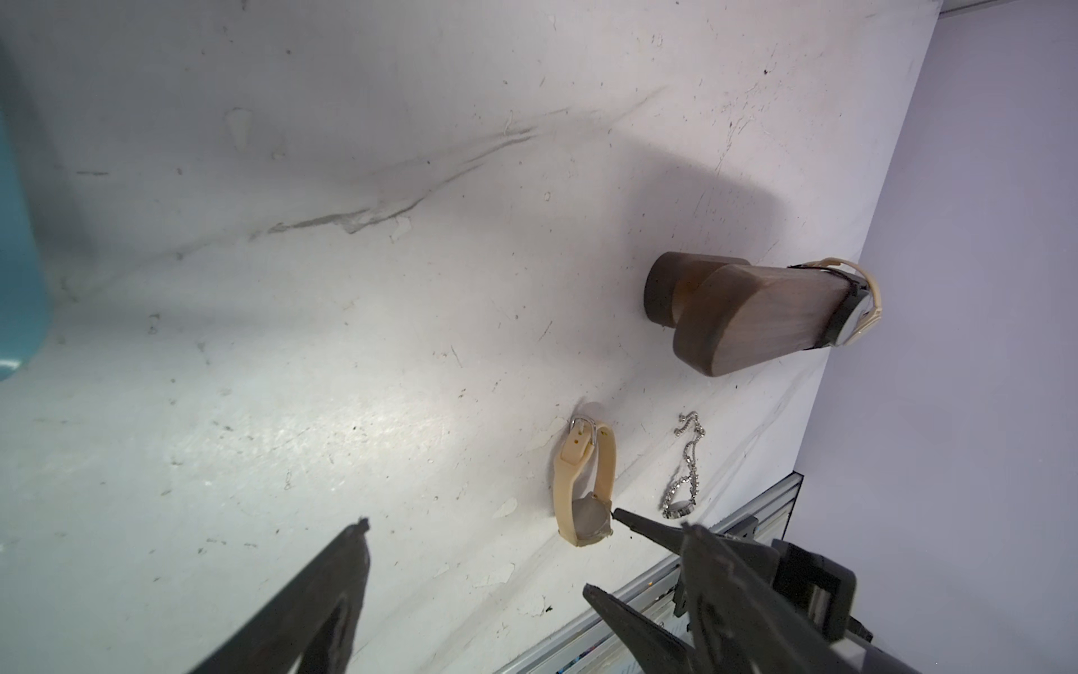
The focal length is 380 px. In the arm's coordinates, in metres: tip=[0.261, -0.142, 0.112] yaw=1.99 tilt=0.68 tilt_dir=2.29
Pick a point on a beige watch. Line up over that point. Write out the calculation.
Beige watch: at (581, 515)
Going straight down, the gripper lands at: (398, 402)
Gap right in the picture ≈ 0.111 m
Gap up in the picture ≈ -0.109 m
Picture right, in the arm's axes = (cos(yaw), sin(yaw)) = (cos(1.99), sin(1.99)) = (-0.407, 0.913)
Picture up, in the arm's axes = (-sin(yaw), cos(yaw)) = (-0.913, -0.407)
Move = gap right · picture right + gap up · picture up = 0.111 · (-0.407, 0.913) + (-0.109) · (-0.913, -0.407) = (0.054, 0.146) m
New position = tip + move = (0.261, -0.142) + (0.054, 0.146) = (0.315, 0.004) m
Length of the move = √(0.054² + 0.146²) = 0.156 m
Lined up before moving (within 0.02 m)? 0.156 ≥ 0.02, so no
